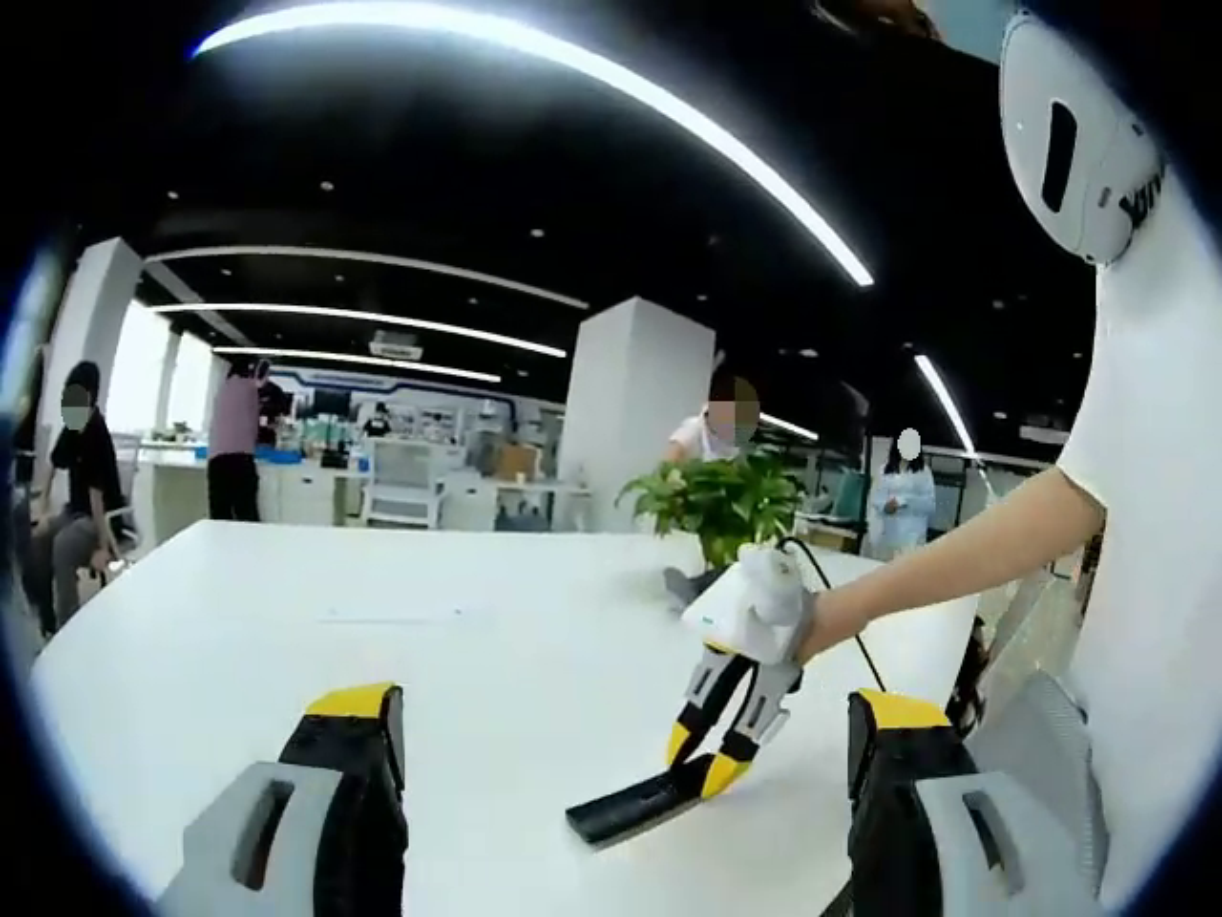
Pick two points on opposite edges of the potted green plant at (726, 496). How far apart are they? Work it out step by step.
Real size: about 30.3 cm
Endpoints: (659, 534), (783, 466)
Apparent size = sqrt((783 - 659)^2 + (534 - 466)^2) = 141 px
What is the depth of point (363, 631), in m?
0.428
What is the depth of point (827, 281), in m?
2.277
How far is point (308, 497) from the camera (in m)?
1.817
